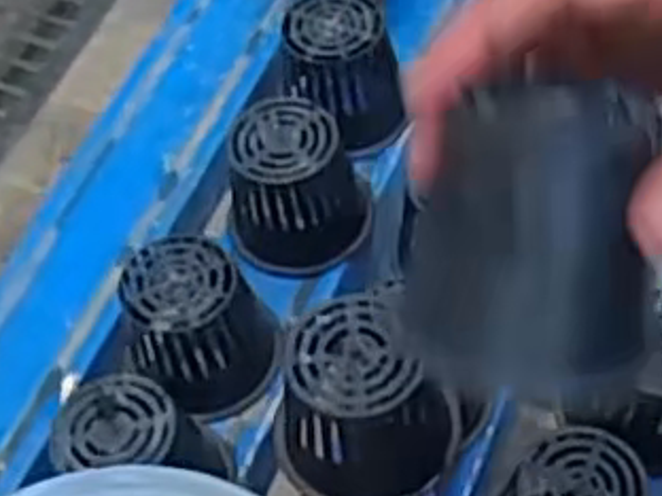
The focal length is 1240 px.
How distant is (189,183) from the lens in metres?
0.69

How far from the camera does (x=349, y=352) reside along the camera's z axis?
487 mm

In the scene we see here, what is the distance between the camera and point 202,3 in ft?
2.54

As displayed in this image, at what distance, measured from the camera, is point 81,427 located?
21.59 inches

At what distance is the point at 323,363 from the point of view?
0.49m

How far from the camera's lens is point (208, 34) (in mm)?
757

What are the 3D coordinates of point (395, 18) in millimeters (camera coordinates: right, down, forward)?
(39, -137, 748)

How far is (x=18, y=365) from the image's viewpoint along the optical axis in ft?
2.11

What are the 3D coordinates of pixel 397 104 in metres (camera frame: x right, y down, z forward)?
(0.037, -0.079, 0.688)

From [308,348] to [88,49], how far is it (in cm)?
145.1

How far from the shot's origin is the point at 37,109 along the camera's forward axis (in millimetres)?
1872

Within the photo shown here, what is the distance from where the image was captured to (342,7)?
26.43 inches

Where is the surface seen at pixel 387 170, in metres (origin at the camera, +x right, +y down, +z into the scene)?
(0.031, -0.042, 0.676)
